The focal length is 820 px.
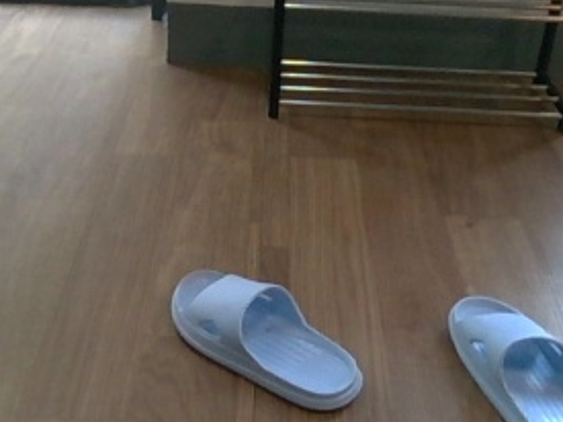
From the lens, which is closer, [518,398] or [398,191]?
[518,398]

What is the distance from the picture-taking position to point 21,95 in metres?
1.433

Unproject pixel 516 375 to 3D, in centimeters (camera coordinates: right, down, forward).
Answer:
(23.6, 16.6, 83.1)

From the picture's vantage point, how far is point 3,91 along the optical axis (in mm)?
1449

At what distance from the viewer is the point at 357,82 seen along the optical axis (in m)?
1.533

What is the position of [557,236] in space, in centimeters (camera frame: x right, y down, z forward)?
(36.1, 3.4, 108.7)

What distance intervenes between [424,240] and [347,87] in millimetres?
531

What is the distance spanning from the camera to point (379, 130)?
4.447ft

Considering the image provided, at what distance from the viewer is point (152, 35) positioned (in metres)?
1.724

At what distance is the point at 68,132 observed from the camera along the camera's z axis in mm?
1313

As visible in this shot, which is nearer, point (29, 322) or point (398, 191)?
point (29, 322)

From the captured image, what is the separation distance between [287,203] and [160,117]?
0.352 meters

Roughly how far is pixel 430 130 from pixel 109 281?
2.095ft

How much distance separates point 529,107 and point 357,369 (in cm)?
79.4

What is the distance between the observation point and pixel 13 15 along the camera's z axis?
1827 mm

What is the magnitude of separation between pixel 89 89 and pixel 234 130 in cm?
31.8

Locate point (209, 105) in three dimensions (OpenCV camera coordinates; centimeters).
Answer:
(-12.5, -18.3, 142.0)

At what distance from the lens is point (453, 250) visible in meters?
1.043

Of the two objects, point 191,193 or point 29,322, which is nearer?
point 29,322

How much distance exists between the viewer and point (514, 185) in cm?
120.2

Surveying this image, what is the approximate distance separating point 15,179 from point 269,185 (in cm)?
36.9
